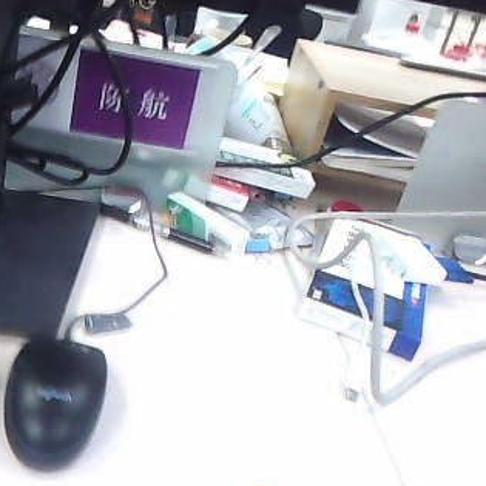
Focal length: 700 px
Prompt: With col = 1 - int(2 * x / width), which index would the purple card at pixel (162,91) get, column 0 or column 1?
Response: Column 1

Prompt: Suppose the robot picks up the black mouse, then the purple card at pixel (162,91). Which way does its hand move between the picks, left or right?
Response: Right

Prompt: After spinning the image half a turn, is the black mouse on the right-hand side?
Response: Yes

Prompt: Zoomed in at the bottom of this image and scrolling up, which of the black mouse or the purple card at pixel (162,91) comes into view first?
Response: The black mouse

